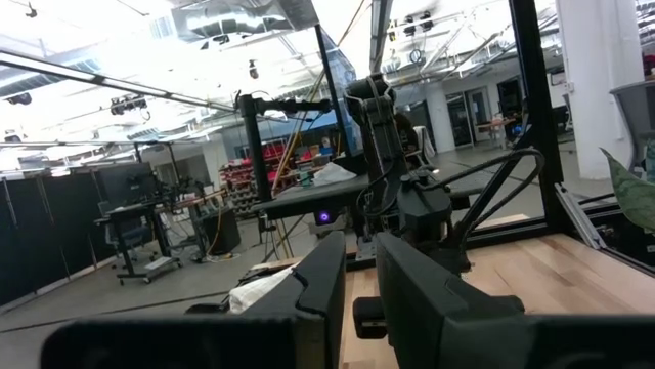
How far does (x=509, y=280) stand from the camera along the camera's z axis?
0.56 m

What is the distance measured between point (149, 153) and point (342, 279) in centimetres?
569.3

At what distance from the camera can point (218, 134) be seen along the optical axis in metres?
5.26

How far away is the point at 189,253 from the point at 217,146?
5.942 feet

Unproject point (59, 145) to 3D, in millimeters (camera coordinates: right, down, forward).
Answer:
(-3822, -602, 4629)

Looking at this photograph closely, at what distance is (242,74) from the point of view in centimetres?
463.6

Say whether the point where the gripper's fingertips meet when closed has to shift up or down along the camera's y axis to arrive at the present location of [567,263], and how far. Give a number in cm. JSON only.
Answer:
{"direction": "down", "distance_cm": 11.4}

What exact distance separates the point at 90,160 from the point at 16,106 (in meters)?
1.04

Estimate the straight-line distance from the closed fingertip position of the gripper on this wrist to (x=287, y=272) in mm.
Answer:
620

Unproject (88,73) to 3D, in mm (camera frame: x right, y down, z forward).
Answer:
(-2810, -1327, 3807)

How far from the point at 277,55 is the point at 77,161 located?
333.9cm

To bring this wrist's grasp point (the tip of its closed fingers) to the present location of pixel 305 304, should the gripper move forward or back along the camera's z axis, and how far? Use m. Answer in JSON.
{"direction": "back", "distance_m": 0.049}

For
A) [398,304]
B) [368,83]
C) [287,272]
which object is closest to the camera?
[398,304]

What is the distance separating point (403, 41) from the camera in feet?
15.47

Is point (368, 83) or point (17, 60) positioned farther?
point (17, 60)

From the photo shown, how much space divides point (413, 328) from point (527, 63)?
0.74 meters

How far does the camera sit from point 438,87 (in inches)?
206.06

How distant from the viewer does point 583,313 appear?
1.422 feet

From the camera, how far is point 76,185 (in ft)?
14.02

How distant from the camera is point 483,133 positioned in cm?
525.4

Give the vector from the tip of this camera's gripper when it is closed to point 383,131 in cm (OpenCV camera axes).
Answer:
(7.0, -10.4, 39.2)

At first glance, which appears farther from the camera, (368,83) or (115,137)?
(115,137)

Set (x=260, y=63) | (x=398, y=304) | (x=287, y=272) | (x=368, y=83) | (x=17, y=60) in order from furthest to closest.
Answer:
(x=260, y=63) → (x=17, y=60) → (x=287, y=272) → (x=368, y=83) → (x=398, y=304)

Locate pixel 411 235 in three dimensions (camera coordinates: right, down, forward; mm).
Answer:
(90, 53, 368)

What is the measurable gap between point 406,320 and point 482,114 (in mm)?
5842

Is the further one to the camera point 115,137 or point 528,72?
point 115,137

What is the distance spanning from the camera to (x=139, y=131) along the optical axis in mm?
4915
